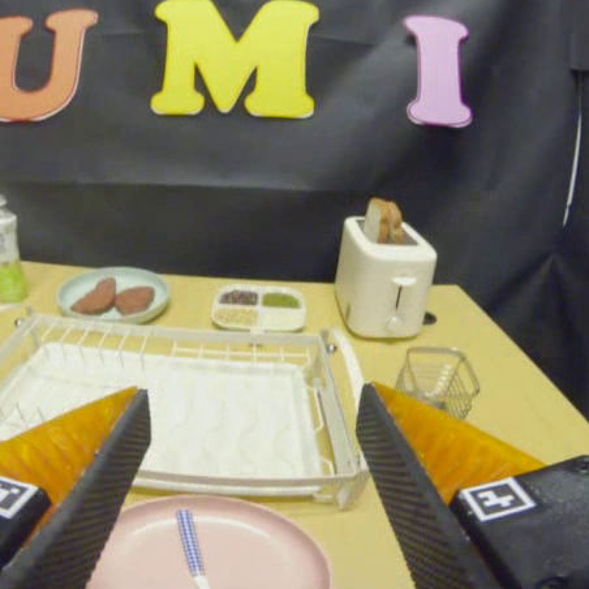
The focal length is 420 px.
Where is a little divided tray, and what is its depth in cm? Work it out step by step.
Position in the image: (259, 308)
Endpoints: (211, 306), (305, 311)
Apparent span = √((305 - 211)² + (311 - 306)²) = 94 px
True span ≈ 15.8 cm
Depth = focal length × true span / apparent span = 420 × 15.8 / 94 = 70.6 cm
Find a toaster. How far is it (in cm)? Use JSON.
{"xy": [383, 278], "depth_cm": 60.5}
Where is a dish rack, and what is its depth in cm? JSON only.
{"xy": [216, 409], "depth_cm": 44.3}
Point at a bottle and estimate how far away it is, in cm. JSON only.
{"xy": [4, 249], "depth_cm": 61.2}
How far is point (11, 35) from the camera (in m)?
0.73
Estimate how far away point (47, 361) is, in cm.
49.1
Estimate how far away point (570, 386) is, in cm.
77.6
